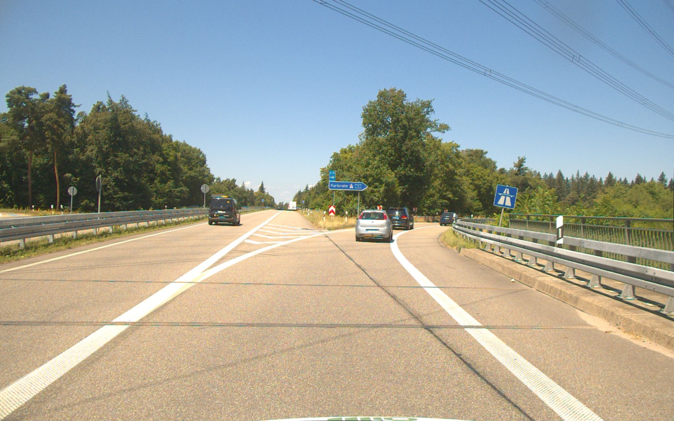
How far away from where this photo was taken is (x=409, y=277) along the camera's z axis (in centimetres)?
1284

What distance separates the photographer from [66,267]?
42.8ft

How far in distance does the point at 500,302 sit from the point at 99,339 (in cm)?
628

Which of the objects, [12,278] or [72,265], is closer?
[12,278]

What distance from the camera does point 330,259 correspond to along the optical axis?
16.5m

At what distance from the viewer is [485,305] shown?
930 cm

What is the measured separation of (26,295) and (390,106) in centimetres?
6668

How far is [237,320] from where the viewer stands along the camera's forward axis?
755cm

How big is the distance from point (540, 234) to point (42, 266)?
1194cm

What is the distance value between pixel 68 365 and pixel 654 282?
7.33m

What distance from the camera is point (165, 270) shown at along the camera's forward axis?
13038 mm

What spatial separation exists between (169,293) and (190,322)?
2.53 meters

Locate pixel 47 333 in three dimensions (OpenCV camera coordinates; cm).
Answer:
(-343, 141, 659)

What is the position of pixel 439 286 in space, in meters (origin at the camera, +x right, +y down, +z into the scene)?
(1.96, 1.53, 11.43)

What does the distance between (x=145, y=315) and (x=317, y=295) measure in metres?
3.17

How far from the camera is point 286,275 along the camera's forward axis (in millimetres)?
12533

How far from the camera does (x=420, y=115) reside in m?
74.8

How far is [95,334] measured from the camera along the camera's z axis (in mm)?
6608

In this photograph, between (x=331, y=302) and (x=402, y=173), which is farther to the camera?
(x=402, y=173)

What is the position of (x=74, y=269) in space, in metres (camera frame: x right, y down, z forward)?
(-5.99, 1.34, 12.68)

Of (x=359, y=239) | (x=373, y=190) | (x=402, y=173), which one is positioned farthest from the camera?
(x=402, y=173)

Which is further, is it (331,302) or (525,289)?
(525,289)

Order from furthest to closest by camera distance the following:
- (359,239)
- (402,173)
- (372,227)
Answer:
(402,173) > (359,239) > (372,227)
